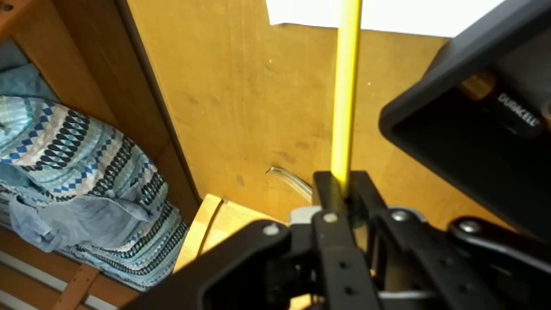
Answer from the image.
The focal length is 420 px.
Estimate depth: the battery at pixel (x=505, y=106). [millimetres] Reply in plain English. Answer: 188 mm.
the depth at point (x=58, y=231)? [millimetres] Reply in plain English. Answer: It's roughly 1858 mm from the lens.
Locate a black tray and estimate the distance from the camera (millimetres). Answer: (x=508, y=26), 122 mm
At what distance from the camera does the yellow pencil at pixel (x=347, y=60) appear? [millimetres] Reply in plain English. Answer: Around 141 mm.
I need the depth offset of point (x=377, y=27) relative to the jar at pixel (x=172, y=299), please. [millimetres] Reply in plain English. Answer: There isn't a jar in this view.
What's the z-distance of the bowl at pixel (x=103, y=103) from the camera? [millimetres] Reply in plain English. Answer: I can't answer that: there isn't a bowl in the photo.
